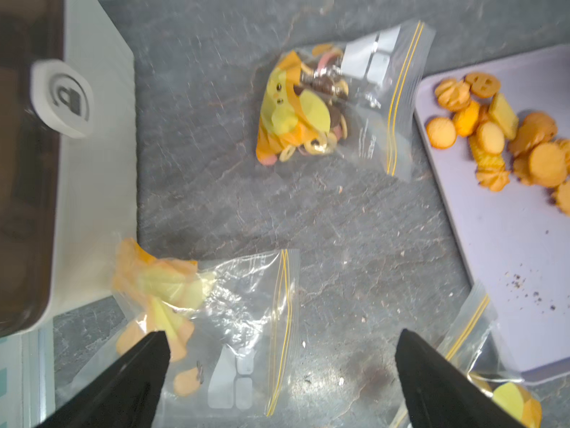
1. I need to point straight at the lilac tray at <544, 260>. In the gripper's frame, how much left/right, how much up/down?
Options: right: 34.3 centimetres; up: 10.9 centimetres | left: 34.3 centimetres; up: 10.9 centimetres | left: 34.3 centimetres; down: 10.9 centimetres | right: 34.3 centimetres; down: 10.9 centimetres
right: 34.3 centimetres; down: 10.9 centimetres
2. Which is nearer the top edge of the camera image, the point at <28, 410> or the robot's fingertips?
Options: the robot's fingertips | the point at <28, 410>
the robot's fingertips
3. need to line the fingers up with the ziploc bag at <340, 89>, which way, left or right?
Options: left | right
right
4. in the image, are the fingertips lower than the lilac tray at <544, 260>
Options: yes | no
yes
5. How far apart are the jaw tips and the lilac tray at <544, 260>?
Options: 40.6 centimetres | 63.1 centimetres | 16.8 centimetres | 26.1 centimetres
40.6 centimetres
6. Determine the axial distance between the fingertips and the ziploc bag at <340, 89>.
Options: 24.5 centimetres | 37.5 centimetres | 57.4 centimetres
24.5 centimetres
